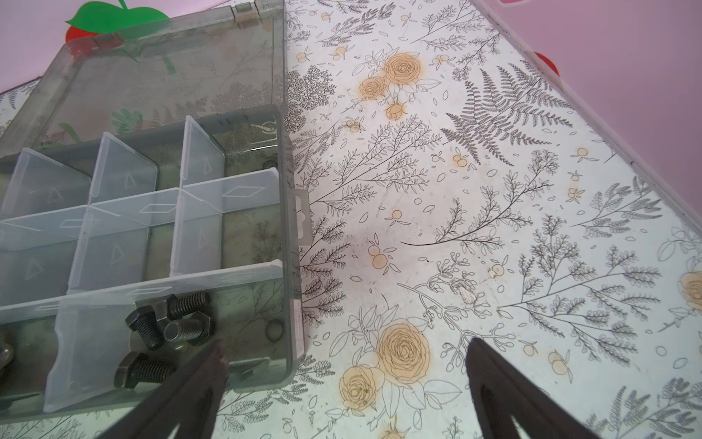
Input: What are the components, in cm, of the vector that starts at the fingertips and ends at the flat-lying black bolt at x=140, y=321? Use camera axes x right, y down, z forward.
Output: (-16.4, 2.7, 9.9)
